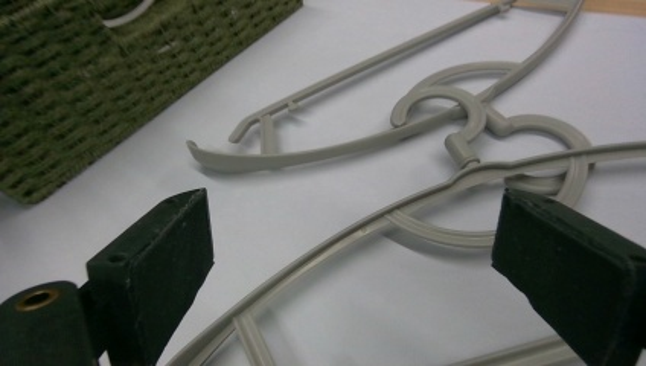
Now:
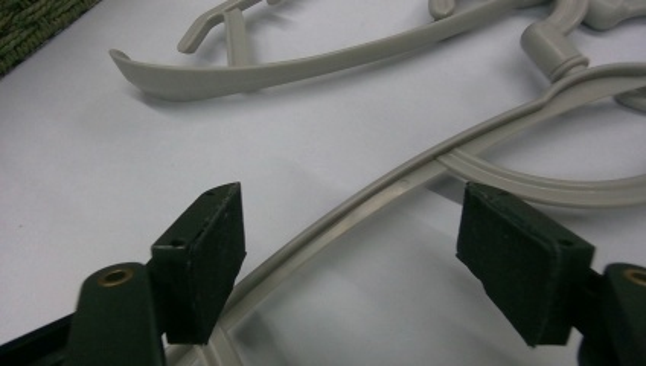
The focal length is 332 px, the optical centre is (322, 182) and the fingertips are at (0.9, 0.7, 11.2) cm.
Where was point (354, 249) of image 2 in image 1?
[333, 271]
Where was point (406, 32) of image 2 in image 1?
[374, 135]
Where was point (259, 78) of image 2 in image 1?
[279, 162]
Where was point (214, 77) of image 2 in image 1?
[251, 160]
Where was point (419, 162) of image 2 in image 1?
[373, 217]
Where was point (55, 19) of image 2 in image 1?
[146, 114]
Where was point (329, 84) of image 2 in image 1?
[325, 166]
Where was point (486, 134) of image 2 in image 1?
[416, 202]
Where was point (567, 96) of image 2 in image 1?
[466, 180]
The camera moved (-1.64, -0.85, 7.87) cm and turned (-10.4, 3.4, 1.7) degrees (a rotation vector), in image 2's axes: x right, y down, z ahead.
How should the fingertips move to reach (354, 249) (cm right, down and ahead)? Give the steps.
Match in image 1: (333, 271)
Lens distortion: small
Without the rotation = (333, 271) rotated by (10.4, -3.4, -1.7) degrees = (315, 209)
Disparity in y = 209 − 249 = -40 px
Pixels from centre = 209 − 182 = 27 px
Depth = (focal length × move down − pixels from centre × move ahead) ÷ disparity = (332 × (-0.85) − 27 × 7.87) ÷ (-40) = (-282.2 − 212.49) ÷ (-40) = -494.69 ÷ (-40) = 12.4 cm
Right of the camera = (x − centre x) × depth ÷ focal length = (354 − 322) × 12.4 ÷ 332 = 1.2 cm
Down from the camera = (y − centre y) × depth ÷ focal length = (249 − 182) × 12.4 ÷ 332 = 2.5 cm
Offset = (right, down, depth) − fingertips = (1.2, 2.5, 12.4) − (0.9, 0.7, 11.2) = (0.3, 1.8, 1.2) cm
Is that point where the fingertips would close? no
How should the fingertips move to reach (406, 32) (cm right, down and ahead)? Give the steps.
Match in image 1: (374, 135)
Lens distortion: small
Without the rotation = (374, 135) rotated by (10.4, -3.4, -1.7) degrees = (353, 70)
Disparity in x = 353 − 406 = -53 px
Pixels from centre = 353 − 322 = 31 px
Depth = (focal length × move right − pixels from centre × move ahead) ÷ disparity = (332 × (-1.64) − 31 × 7.87) ÷ (-53) = (-544.48 − 243.97) ÷ (-53) = -788.45 ÷ (-53) = 14.9 cm
Right of the camera = (x − centre x) × depth ÷ focal length = (406 − 322) × 14.9 ÷ 332 = 3.8 cm
Down from the camera = (y − centre y) × depth ÷ focal length = (32 − 182) × 14.9 ÷ 332 = -6.7 cm
Offset = (right, down, depth) − fingertips = (3.8, -6.7, 14.9) − (0.9, 0.7, 11.2) = (2.9, -7.4, 3.7) cm
Is that point where the fingertips would close? no
